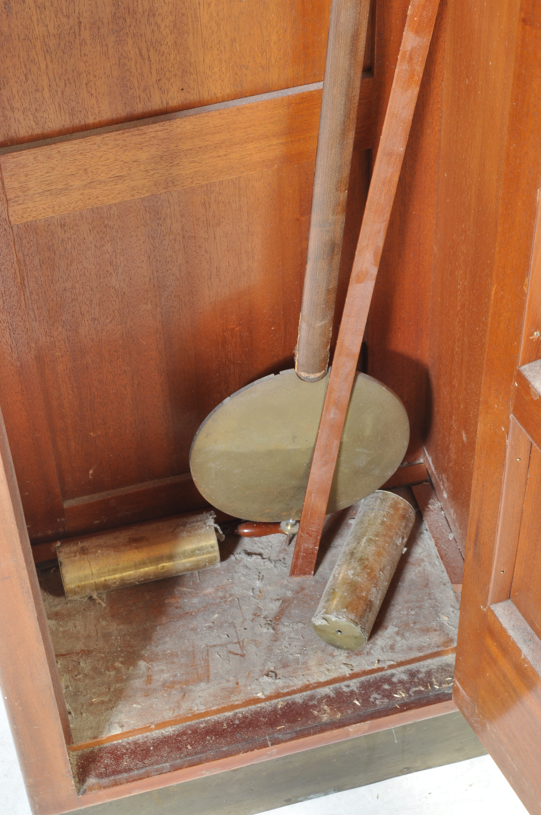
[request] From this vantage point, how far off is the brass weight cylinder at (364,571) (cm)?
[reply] 111 cm.
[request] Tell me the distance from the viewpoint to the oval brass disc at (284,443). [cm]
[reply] 109 cm.
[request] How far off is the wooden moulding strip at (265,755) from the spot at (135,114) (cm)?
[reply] 51 cm.
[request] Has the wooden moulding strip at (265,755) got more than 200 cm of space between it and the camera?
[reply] No.
